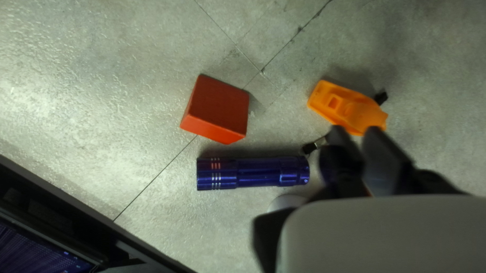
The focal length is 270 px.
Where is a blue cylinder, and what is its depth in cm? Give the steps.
Position in the image: (225, 173)
Endpoints: (196, 174), (309, 171)
Span in the image = sqrt((309 - 196)**2 + (174 - 171)**2) = 113 px
True span ~ 8.5 cm
Depth = focal length * true span / span in the image = 270 * 8.5 / 113 = 20.3 cm
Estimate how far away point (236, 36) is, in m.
0.188
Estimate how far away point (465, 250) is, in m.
0.065
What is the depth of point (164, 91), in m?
0.193
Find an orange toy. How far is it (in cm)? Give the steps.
Position in the image: (215, 118)
Endpoints: (189, 100), (247, 121)
Span in the image = sqrt((247 - 189)**2 + (121 - 100)**2) = 62 px
True span ~ 4.0 cm
Depth = focal length * true span / span in the image = 270 * 4.0 / 62 = 17.4 cm
